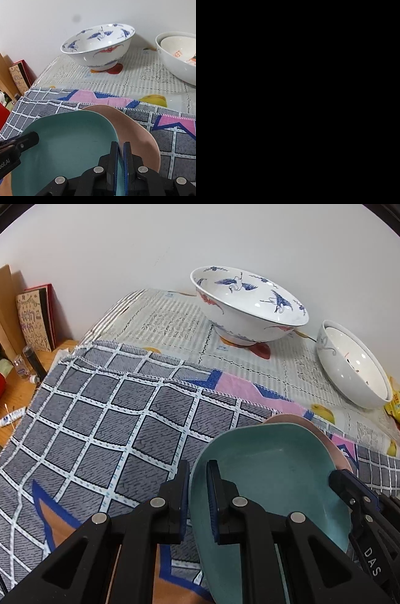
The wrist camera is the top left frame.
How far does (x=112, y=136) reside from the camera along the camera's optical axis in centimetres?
12.9

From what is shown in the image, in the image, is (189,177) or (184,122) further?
(184,122)

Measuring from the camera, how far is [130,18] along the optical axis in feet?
0.969

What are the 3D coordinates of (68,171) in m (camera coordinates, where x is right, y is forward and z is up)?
(-0.041, 0.132, -0.088)

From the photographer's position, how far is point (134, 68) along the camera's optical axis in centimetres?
27.8

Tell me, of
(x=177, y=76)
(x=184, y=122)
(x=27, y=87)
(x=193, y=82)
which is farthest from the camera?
(x=27, y=87)

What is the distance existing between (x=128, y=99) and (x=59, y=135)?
12.4 centimetres

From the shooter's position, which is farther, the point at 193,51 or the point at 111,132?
the point at 193,51

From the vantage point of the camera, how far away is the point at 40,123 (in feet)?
0.533

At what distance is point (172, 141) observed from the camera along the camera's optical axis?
143 millimetres

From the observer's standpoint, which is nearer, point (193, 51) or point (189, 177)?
point (189, 177)

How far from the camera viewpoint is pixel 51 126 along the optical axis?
164 mm

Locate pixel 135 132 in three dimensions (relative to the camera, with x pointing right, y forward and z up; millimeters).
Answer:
(46, 144, -43)

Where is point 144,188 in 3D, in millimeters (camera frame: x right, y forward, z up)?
(25, 53, -52)

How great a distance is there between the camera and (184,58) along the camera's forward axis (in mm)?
249

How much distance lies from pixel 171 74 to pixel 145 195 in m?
0.259

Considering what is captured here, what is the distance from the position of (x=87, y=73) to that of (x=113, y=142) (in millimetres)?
234

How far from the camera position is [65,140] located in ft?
0.510

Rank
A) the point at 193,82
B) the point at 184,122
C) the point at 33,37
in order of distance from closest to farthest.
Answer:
1. the point at 184,122
2. the point at 193,82
3. the point at 33,37

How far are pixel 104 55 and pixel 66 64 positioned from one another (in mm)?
186

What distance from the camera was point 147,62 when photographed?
0.938 feet

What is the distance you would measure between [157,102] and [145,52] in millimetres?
196

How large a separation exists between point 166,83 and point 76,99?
18.2cm
